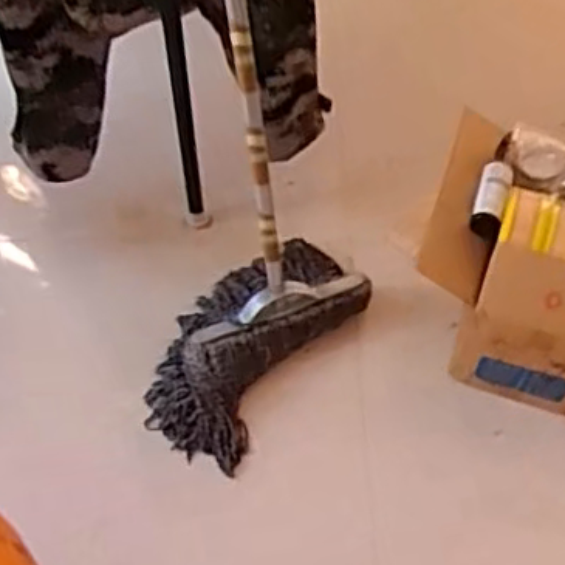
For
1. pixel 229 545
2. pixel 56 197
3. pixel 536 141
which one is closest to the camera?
pixel 229 545

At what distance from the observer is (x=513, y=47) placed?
2.309 meters

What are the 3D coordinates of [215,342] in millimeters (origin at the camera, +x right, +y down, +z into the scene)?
(-117, 111, 1584)

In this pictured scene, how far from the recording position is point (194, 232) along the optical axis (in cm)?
182.0

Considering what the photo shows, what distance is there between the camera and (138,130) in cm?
171.5

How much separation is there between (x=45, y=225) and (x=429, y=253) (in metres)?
0.768

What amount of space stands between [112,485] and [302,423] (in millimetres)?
358

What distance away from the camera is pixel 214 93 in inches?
66.68

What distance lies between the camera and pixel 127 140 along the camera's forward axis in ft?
5.663

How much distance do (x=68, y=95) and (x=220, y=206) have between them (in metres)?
0.354

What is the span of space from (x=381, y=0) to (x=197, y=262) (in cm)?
104.7

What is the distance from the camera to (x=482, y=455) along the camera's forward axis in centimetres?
160.8

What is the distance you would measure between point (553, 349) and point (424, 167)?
480 millimetres

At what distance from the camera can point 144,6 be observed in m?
1.540

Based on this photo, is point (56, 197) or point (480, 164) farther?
point (56, 197)

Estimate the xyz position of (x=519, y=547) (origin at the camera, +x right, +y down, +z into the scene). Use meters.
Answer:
(0.416, 0.462, 1.477)

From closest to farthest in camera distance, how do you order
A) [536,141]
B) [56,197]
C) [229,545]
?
[229,545] < [536,141] < [56,197]

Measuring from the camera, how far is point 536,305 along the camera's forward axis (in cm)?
151.0

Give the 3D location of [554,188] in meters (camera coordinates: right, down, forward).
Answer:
(0.476, -0.161, 1.559)

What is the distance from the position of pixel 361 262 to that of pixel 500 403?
39.3 centimetres

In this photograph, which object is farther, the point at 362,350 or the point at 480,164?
the point at 362,350

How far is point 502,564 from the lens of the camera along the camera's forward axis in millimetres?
1459

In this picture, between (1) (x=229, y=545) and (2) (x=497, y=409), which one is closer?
(1) (x=229, y=545)
